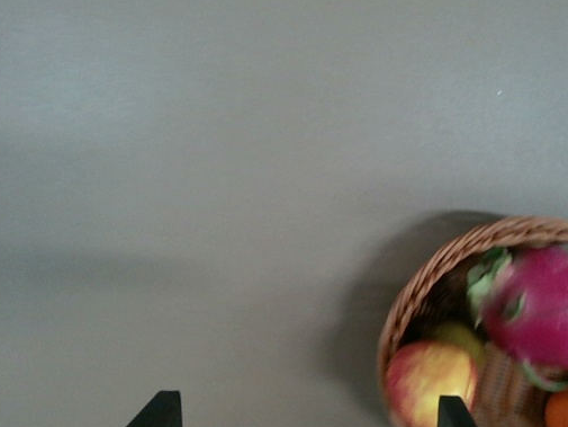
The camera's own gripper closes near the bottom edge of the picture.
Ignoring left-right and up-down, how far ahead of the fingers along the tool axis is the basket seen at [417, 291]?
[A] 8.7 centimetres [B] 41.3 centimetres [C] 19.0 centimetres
C

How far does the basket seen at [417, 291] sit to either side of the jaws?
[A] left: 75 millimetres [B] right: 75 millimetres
B

